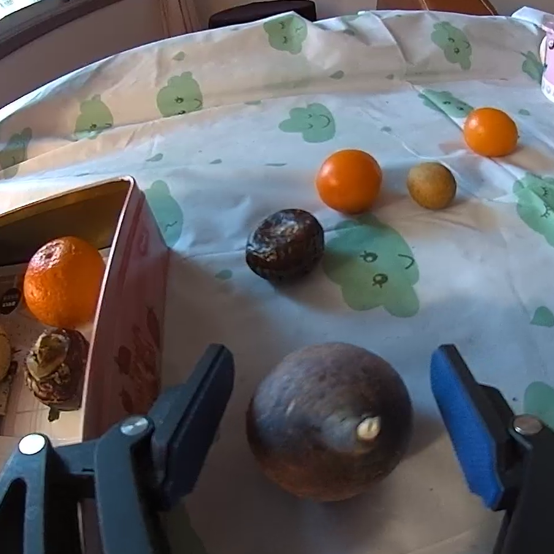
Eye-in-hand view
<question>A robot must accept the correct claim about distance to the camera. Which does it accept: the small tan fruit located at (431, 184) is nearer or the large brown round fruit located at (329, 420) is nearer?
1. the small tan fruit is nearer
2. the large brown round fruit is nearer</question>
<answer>2.</answer>
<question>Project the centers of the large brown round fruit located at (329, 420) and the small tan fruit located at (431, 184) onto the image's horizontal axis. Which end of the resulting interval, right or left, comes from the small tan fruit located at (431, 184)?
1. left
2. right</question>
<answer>2.</answer>
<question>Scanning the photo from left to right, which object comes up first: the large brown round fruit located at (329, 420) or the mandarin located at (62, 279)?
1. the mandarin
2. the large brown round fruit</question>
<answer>1.</answer>
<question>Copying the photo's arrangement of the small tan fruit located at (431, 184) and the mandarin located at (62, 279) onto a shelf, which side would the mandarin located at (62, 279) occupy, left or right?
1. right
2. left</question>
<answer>2.</answer>
